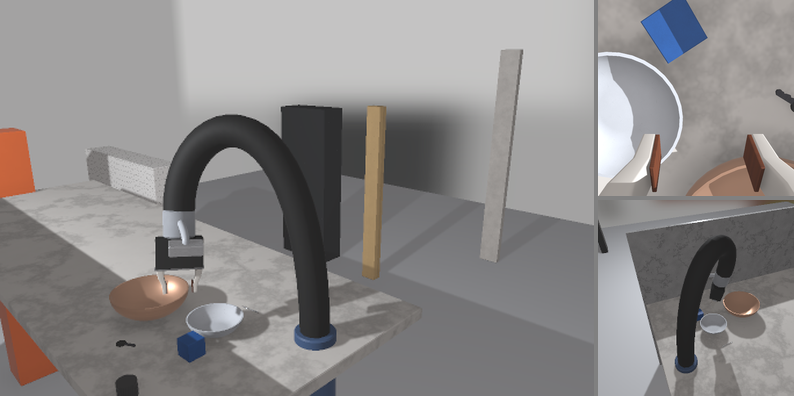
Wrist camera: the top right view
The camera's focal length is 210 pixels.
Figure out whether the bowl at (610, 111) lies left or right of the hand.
left
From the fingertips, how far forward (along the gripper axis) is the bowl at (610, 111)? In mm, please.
~91 millimeters
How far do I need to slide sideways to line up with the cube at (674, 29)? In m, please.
left by 0.019 meters
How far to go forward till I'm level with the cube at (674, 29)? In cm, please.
~8.1 centimeters
